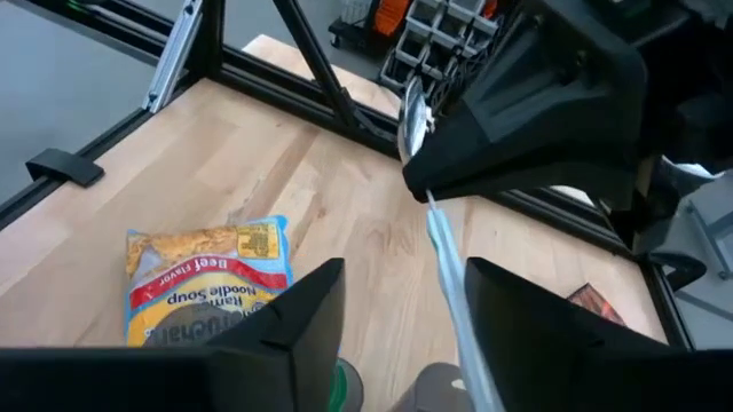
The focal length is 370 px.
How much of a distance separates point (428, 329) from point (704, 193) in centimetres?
353.3

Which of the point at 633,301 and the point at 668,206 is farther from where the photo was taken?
the point at 633,301

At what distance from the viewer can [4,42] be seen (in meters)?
1.56

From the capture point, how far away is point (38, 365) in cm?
3.5

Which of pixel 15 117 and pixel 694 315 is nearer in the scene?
pixel 15 117

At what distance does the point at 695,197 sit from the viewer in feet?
9.06

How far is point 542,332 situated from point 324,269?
52 millimetres

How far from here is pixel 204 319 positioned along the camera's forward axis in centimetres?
27.9

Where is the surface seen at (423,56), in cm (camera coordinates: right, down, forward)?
(29.4, -81.8, 198.7)

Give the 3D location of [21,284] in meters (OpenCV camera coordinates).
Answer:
(-0.273, 0.060, 0.288)

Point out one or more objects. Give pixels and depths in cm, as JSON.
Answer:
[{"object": "ramen packet", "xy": [206, 280], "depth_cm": 29.3}]

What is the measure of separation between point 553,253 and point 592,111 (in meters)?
0.47

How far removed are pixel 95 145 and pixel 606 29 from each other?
0.46 m

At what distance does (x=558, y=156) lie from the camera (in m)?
0.14

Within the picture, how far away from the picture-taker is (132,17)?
0.54 m

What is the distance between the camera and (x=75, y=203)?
1.133 ft

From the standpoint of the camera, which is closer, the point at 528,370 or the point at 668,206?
the point at 528,370

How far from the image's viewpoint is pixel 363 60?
237.9 centimetres
